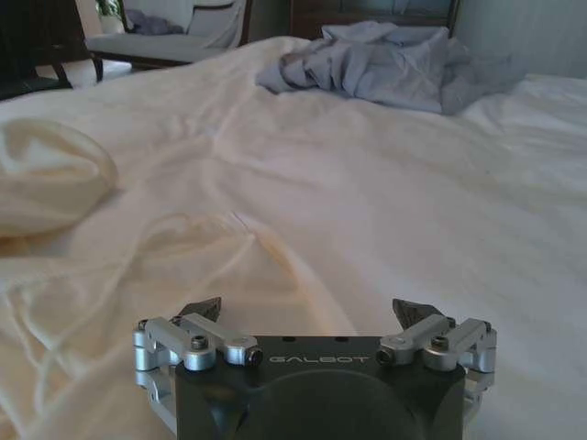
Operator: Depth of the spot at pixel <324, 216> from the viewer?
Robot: 0.334 meters.
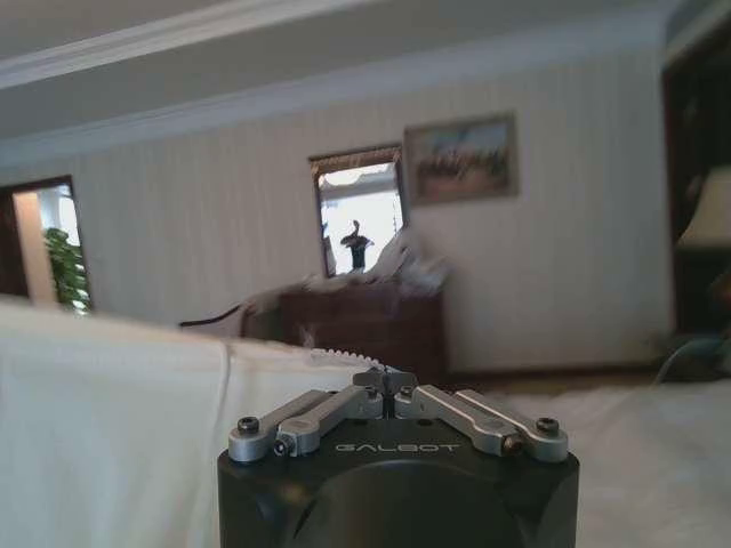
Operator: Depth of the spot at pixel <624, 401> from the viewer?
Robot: 1.342 meters.
